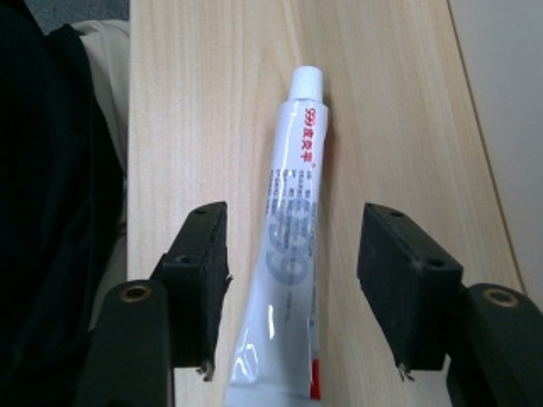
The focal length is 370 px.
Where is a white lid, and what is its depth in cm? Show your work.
Position in the image: (306, 87)
Edges: (292, 82), (321, 85)
Apparent size = √((321 − 292)² + (85 − 82)²) = 29 px
Actual size ≈ 1.2 cm
Distance from the camera = focal length × actual size ÷ apparent size = 370 × 1.2 ÷ 29 = 15.3 cm
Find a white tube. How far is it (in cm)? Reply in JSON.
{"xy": [274, 382], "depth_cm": 13.5}
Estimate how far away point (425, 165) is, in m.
0.16
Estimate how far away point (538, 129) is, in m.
0.13
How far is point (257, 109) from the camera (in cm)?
17.4
